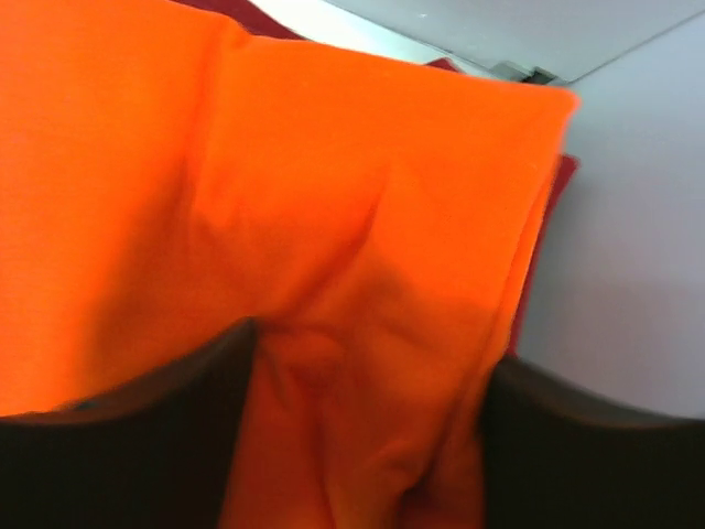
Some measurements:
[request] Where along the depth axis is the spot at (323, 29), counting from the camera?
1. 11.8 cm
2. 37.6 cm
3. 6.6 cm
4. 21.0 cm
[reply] 4
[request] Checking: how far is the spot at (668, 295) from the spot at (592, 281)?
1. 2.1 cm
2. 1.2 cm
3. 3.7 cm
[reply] 3
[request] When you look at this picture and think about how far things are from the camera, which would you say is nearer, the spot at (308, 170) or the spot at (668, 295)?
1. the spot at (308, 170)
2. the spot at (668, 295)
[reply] 1
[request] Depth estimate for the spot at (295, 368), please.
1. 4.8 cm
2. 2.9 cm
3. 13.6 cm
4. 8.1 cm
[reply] 3
